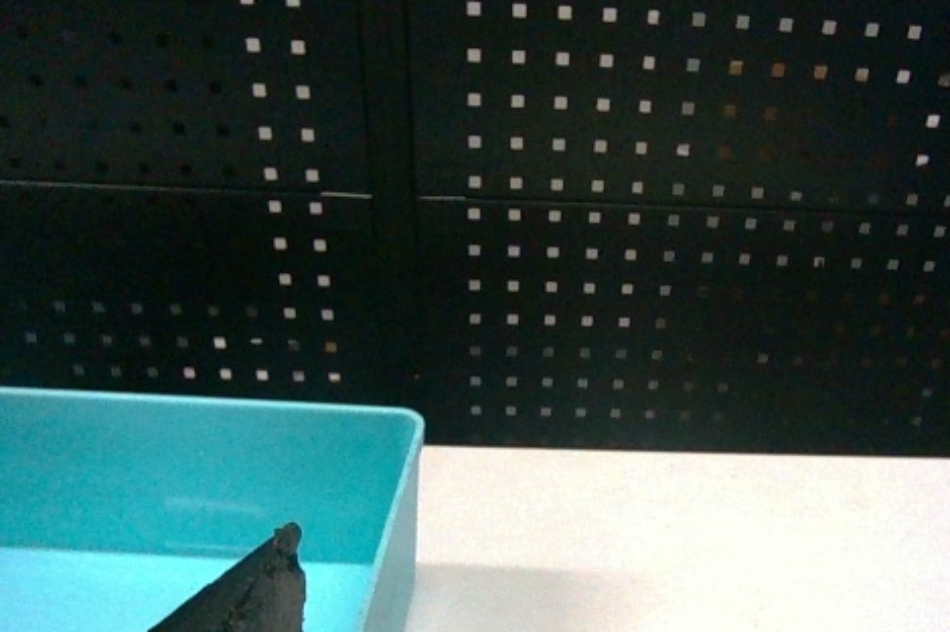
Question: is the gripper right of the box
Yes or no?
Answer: yes

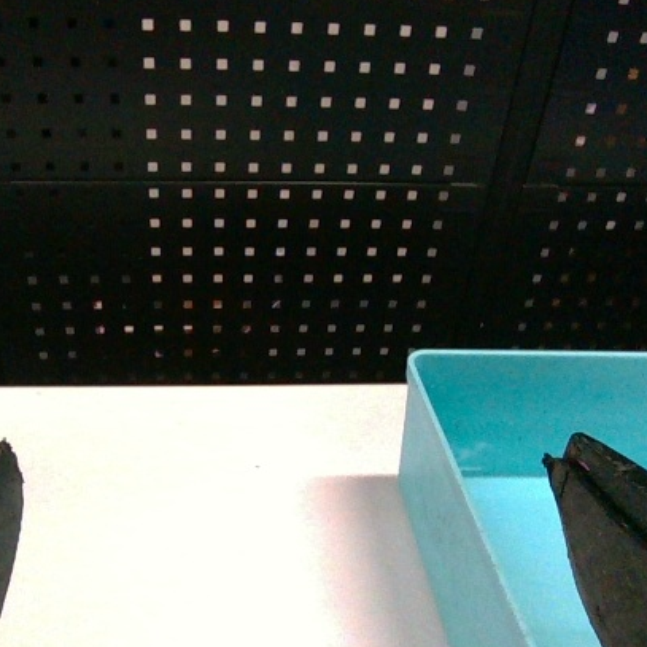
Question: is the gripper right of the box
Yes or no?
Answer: no

